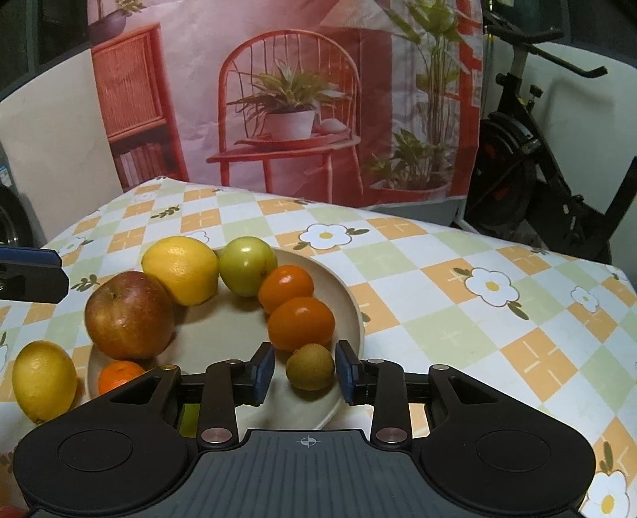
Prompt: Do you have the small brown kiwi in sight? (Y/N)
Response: Y.

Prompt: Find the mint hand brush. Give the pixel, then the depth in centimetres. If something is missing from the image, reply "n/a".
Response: n/a

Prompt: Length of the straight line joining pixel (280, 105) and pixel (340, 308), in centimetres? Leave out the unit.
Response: 72.8

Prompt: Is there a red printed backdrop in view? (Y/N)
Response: Y.

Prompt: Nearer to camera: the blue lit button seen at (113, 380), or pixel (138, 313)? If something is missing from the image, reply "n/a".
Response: n/a

